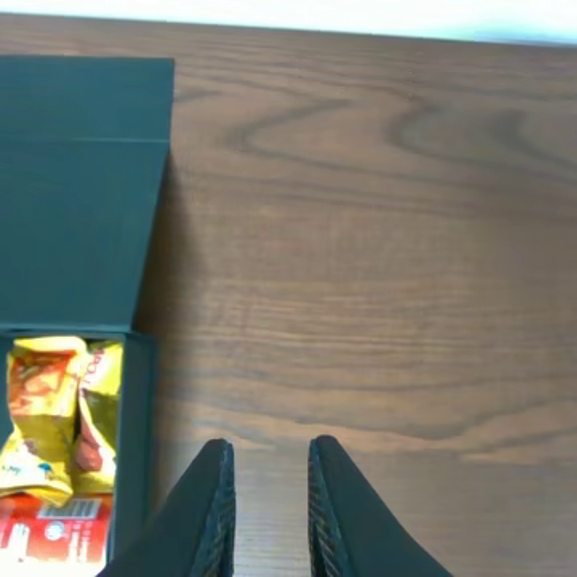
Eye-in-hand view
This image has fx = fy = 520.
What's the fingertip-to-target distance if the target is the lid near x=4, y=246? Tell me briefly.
324 mm, roughly.

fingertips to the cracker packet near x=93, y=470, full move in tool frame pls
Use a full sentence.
The gripper should go 117 mm to the left, 188 mm down and 194 mm forward.

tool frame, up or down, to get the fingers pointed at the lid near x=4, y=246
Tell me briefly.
You'd move down.

